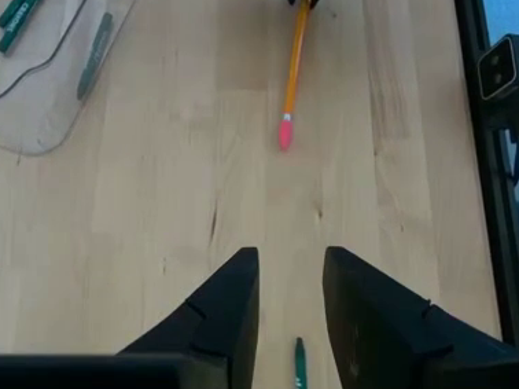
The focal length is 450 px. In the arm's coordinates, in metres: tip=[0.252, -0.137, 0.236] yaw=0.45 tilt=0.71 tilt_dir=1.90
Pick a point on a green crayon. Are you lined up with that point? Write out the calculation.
Green crayon: at (300, 385)
Where the gripper would land if it went straight down: (232, 336)
Gap right in the picture ~ 0.051 m
Gap up in the picture ~ -0.036 m
Picture right, in the arm's axes = (cos(yaw), sin(yaw)) = (cos(0.45), sin(0.45)) = (0.900, 0.435)
Picture up, in the arm's axes = (-sin(yaw), cos(yaw)) = (-0.435, 0.900)
Move = gap right * picture right + gap up * picture up = 0.051 * (0.900, 0.435) + (-0.036) * (-0.435, 0.900) = (0.062, -0.010) m
Goal = tip + move = (0.252, -0.137) + (0.062, -0.010) = (0.314, -0.147) m
Length of the move = sqrt(0.062**2 + (-0.010)**2) = 0.063 m
Lined up (within 0.02 m)? 0.063 >= 0.02, so no
